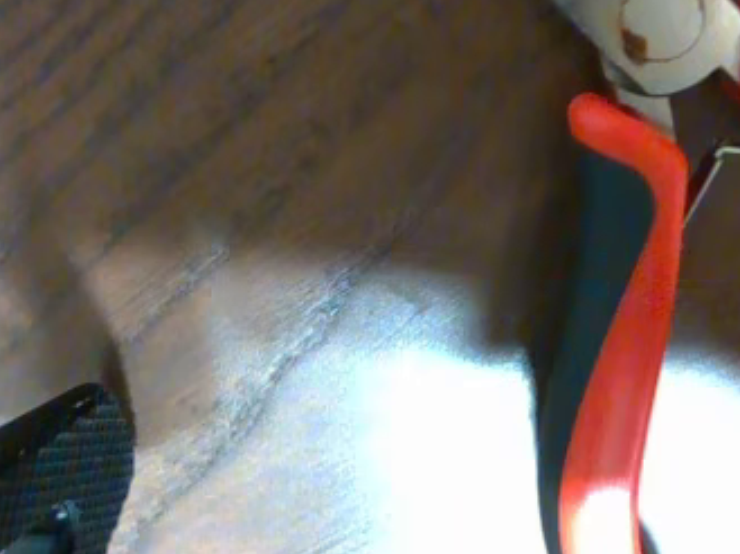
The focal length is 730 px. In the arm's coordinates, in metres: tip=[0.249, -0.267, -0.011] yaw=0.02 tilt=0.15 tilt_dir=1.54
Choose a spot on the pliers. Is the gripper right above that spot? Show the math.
Pliers: at (680, 37)
Going straight down, the gripper lands at: (455, 434)
Gap right in the image ≈ 0.022 m
Gap up in the image ≈ 0.053 m
Image right, in the arm's axes = (cos(yaw), sin(yaw)) = (cos(0.02), sin(0.02)) = (1.000, 0.020)
Image up, in the arm's axes = (-sin(yaw), cos(yaw)) = (-0.020, 1.000)
Move = gap right × image right + gap up × image up = 0.022 × (1.000, 0.020) + 0.053 × (-0.020, 1.000) = (0.021, 0.053) m
New position = tip + move = (0.249, -0.267) + (0.021, 0.053) = (0.270, -0.214) m
Distance to move = √(0.021² + 0.053²) = 0.057 m
Lined up (within 0.02 m)? 0.057 ≥ 0.02, so no
